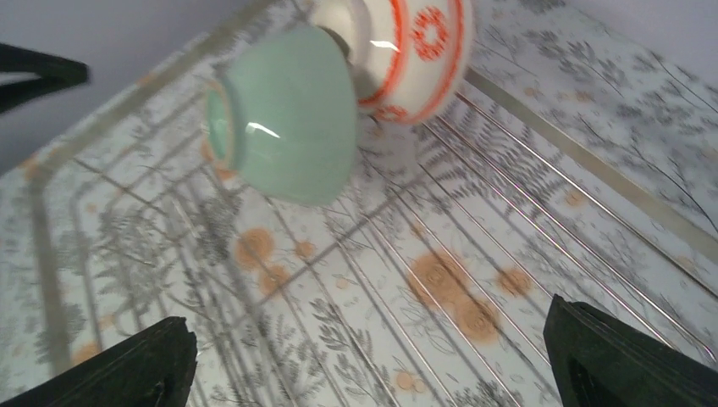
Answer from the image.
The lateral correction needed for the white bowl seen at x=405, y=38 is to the right.
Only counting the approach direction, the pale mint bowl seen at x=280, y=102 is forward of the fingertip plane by 13 centimeters.
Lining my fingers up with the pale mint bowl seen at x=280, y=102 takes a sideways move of 5 centimeters left.
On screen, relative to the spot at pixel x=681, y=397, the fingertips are higher.
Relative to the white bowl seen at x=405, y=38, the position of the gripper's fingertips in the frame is lower.
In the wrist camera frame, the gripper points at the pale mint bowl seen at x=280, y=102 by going up.
